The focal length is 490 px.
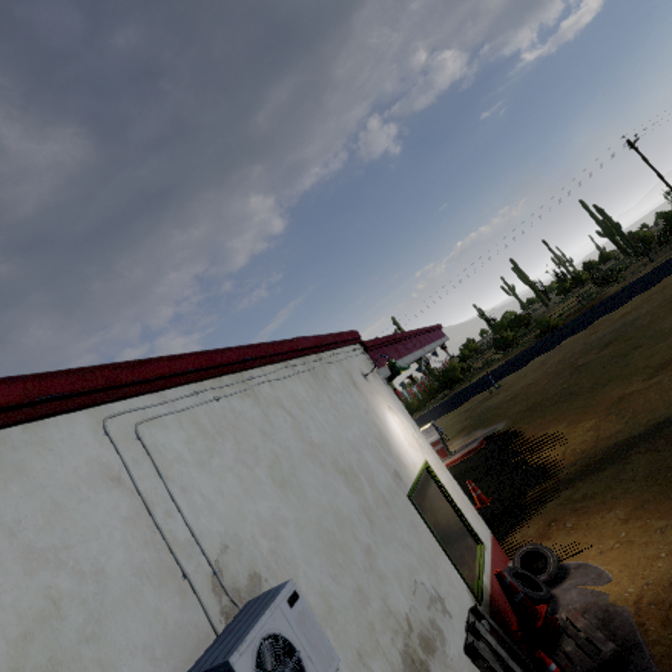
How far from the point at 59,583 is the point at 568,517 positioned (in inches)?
378

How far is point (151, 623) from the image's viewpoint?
8.13 feet

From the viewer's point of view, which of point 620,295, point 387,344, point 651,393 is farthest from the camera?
point 620,295

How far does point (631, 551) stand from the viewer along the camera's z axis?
7619 mm

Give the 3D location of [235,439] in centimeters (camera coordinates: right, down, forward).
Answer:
(-88, 90, 412)

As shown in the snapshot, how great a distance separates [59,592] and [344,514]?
313 cm

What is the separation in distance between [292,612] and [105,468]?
139 cm

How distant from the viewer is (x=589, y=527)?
8923mm

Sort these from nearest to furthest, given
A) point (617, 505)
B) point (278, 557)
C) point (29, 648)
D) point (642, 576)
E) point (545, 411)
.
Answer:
point (29, 648), point (278, 557), point (642, 576), point (617, 505), point (545, 411)

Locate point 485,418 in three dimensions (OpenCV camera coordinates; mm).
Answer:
(6604, 3804, 23169)

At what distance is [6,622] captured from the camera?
6.30 ft

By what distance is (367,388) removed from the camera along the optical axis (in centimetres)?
807

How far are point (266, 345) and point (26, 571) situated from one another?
3675mm

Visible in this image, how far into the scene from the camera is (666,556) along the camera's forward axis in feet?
23.1

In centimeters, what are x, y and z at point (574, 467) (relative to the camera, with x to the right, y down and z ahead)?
(537, 305, 1196)

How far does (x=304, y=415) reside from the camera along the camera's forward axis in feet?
18.2

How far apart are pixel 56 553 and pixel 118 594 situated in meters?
0.40

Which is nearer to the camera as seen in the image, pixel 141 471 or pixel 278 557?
pixel 141 471

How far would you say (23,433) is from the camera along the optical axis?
2.49 meters

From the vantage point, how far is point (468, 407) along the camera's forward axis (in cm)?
2811

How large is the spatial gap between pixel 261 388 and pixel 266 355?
20.1 inches

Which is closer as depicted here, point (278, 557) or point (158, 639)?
point (158, 639)

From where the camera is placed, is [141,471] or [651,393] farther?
[651,393]
